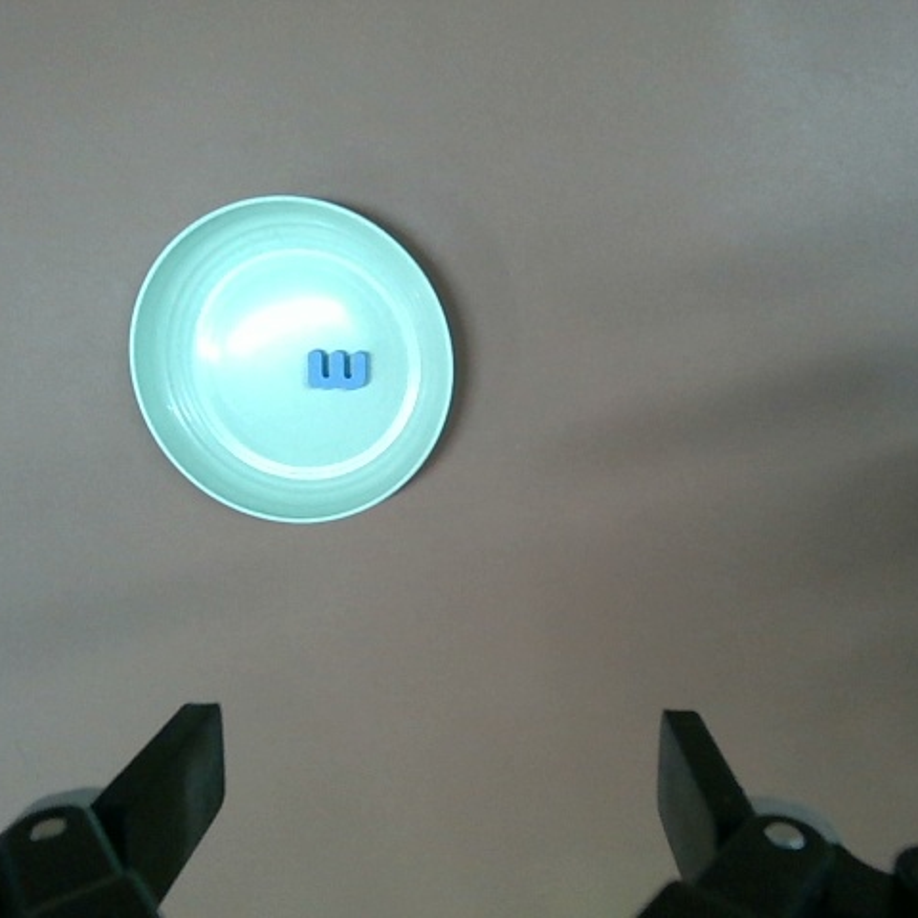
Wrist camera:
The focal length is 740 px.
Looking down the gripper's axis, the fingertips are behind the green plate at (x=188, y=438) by 32 cm.
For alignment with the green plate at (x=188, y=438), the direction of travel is left.
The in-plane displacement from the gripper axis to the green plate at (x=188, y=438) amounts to 18 cm left and 5 cm up.
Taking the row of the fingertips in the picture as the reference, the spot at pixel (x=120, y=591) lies above it.
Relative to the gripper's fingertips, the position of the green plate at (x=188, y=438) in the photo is higher.
